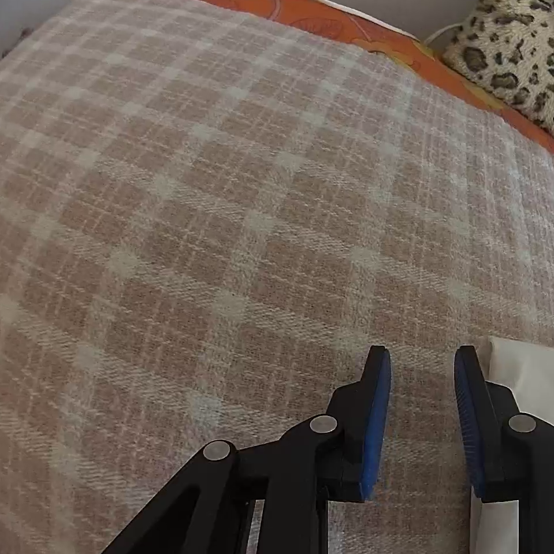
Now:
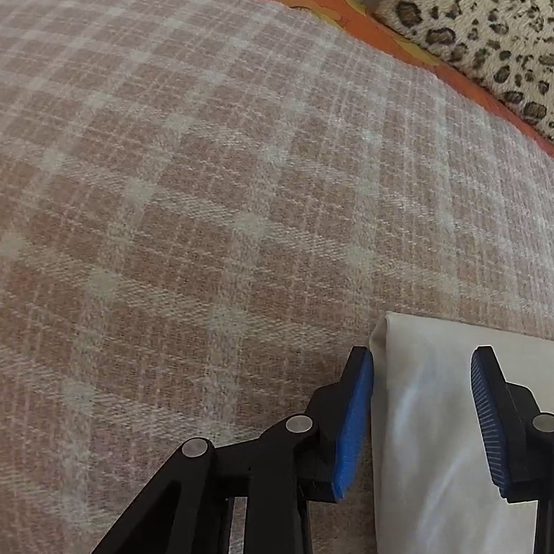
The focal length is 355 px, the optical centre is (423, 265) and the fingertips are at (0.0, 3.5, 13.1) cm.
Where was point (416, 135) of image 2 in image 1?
[493, 178]
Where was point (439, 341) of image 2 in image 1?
[507, 359]
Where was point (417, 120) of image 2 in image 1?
[494, 164]
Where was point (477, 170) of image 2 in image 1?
[546, 210]
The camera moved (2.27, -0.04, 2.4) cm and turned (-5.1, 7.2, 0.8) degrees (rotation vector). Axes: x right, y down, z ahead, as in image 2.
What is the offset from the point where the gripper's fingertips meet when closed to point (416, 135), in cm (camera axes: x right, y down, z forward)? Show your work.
Match in image 1: (493, 178)
Lens distortion: too large to triangulate
Depth by eye ≈ 21.4 cm
Right of the camera ≈ -0.5 cm
Down from the camera ≈ -8.2 cm
Offset = (right, down, depth) - fingertips = (-0.5, -8.2, 21.4) - (0.0, 3.5, 13.1) = (-0.5, -11.7, 8.3) cm
Would the fingertips close on that exact spot? no
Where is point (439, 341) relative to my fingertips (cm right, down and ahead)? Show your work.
Match in image 1: (507, 359)
Lens distortion: too large to triangulate
Depth by eye ≈ 14.0 cm
Right of the camera = (x - centre x) × depth / focal length = (439 - 423) × 14.0 / 355 = 0.6 cm
Down from the camera = (y - centre y) × depth / focal length = (341 - 265) × 14.0 / 355 = 3.0 cm
Offset = (right, down, depth) - fingertips = (0.6, 3.0, 14.0) - (0.0, 3.5, 13.1) = (0.6, -0.5, 0.9) cm
Would the fingertips close on that exact spot? maybe
